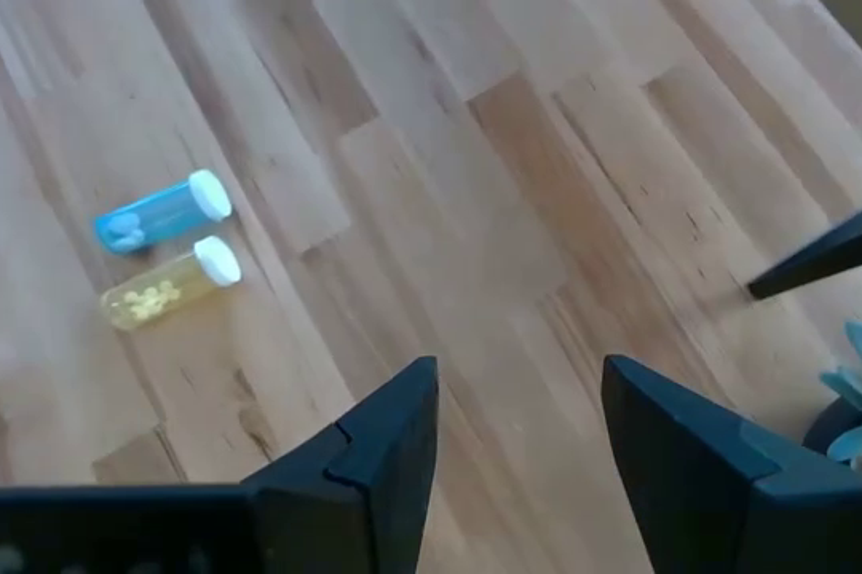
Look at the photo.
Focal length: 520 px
- With pixel columns counted from the left edge, is the centre column minus the white cap seen at (211, 252)'s column negative or positive?
1: negative
2: positive
- 2
- Which of the gripper's sides, right or left, faces away from the pale yellow bottle seen at (138, 302) from the wrist camera's view?
1: right
2: left
- 1
- Starting from the centre of the picture, which direction leads toward the white cap seen at (211, 252), left or right?
1: right
2: left
- 2
- Trimming the image upward from its lower edge, which of the blue bottle seen at (187, 206) or the pale yellow bottle seen at (138, 302) is the last to be trimmed off?
1: the blue bottle
2: the pale yellow bottle
- 1
